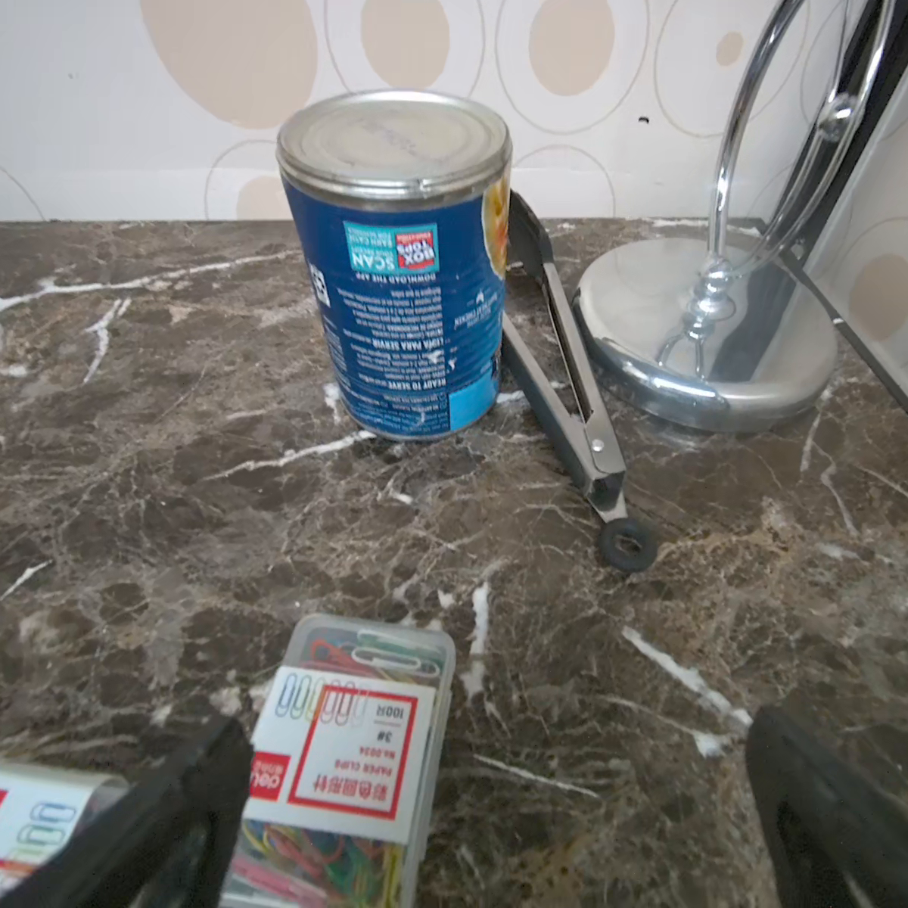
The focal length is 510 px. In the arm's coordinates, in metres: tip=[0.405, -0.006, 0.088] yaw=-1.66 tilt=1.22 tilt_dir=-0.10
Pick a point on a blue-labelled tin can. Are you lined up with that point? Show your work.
Blue-labelled tin can: pixel (394, 162)
Where the gripper would land, going straight down: (488, 823)
Gap right in the picture ~ -0.037 m
Gap up in the picture ~ 0.155 m
Picture right, in the arm's axes = (cos(yaw), sin(yaw)) = (cos(-1.66), sin(-1.66)) = (-0.089, -0.996)
Picture up, in the arm's axes = (-sin(yaw), cos(yaw)) = (0.996, -0.089)
Move = gap right * picture right + gap up * picture up = -0.037 * (-0.089, -0.996) + 0.155 * (0.996, -0.089) = (0.158, 0.023) m
Target = tip + move = (0.405, -0.006) + (0.158, 0.023) = (0.563, 0.017) m
Distance to move = sqrt(0.158**2 + 0.023**2) = 0.160 m
Lined up (within 0.02 m)? 0.160 >= 0.02, so no
